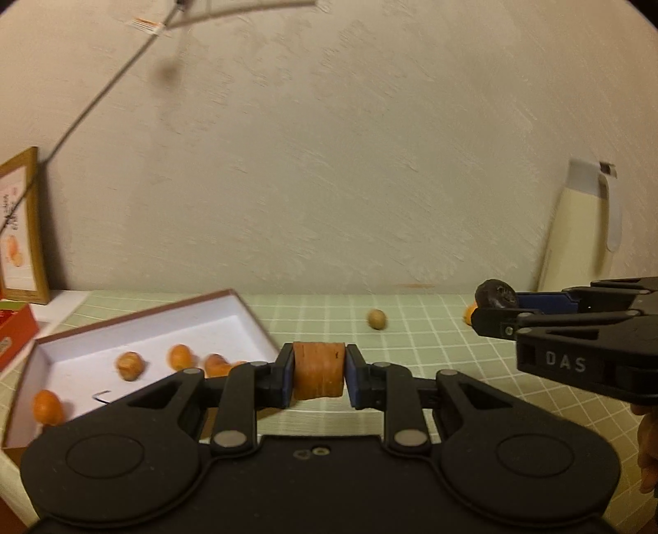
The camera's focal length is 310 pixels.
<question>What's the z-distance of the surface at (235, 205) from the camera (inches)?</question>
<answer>I'd say 18.7in.</answer>
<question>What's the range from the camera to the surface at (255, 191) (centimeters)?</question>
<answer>Maybe 46.5cm.</answer>
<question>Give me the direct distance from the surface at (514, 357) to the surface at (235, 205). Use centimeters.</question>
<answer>It's about 47.2cm.</answer>
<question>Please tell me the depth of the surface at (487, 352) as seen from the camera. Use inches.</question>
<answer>The camera is 13.8in from the surface at (487, 352).</answer>
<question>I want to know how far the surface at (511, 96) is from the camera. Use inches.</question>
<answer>Looks like 14.7in.</answer>
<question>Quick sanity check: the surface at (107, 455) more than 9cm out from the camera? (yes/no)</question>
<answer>no</answer>
